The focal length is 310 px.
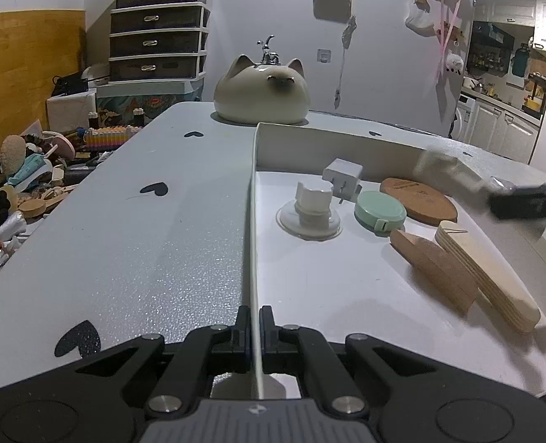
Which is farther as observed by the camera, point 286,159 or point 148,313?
point 286,159

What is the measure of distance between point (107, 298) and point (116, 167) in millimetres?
214

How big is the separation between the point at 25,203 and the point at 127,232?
1.774 feet

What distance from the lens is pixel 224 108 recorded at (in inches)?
20.02

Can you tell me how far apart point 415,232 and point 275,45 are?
1096 millimetres

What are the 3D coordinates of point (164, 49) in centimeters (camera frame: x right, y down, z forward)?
(-35.6, -59.1, 88.7)

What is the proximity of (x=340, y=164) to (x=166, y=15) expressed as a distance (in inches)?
35.72

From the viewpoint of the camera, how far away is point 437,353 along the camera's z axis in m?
0.158

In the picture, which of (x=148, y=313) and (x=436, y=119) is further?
(x=436, y=119)

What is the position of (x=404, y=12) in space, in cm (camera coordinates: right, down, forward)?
(55.3, -87.4, 98.8)

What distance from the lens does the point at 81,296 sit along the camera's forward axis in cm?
16.6

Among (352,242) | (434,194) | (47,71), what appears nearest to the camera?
(352,242)

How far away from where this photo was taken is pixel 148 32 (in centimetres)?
84.6

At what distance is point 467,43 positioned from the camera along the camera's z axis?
1.024 m

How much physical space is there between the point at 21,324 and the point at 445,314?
0.279 m

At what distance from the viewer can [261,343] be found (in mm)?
101

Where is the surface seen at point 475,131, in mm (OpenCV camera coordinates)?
(1857, -851, 2327)

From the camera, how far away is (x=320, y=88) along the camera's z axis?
1194 mm

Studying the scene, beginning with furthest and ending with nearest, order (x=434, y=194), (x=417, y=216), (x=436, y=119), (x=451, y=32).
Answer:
(x=436, y=119)
(x=451, y=32)
(x=434, y=194)
(x=417, y=216)

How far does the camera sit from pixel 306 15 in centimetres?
102.6

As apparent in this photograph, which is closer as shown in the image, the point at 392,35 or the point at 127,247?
the point at 127,247

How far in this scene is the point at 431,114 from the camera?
4.036 ft

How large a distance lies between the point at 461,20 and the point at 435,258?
139.7 centimetres
